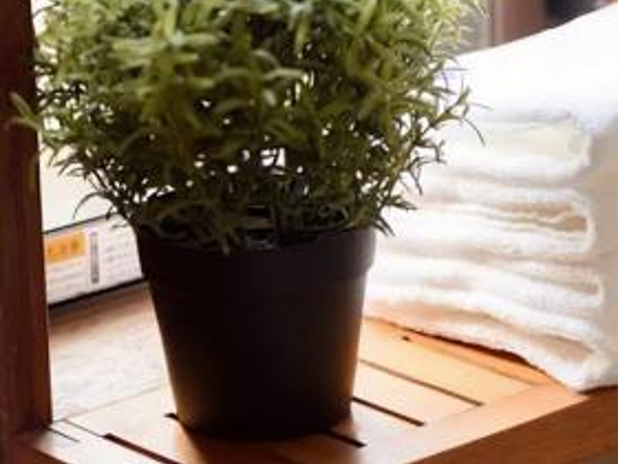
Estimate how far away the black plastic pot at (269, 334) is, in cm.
121.0
